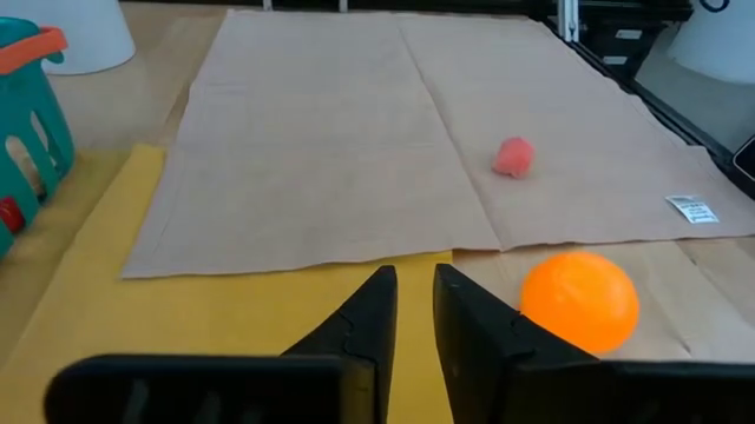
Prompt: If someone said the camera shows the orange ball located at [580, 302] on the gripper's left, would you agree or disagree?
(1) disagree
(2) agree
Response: (1) disagree

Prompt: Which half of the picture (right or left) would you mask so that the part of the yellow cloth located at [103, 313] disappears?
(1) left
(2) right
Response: (1) left

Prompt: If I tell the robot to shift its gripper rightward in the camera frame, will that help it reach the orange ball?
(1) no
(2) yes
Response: (2) yes

